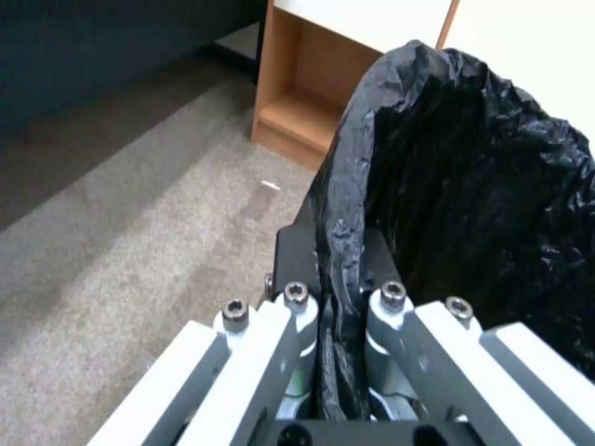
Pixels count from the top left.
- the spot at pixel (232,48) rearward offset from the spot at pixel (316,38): 19.7 centimeters.
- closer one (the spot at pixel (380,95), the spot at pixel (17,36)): The spot at pixel (380,95).
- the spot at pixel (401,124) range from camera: 15.3 centimeters.
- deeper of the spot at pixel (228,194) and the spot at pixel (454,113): The spot at pixel (228,194).
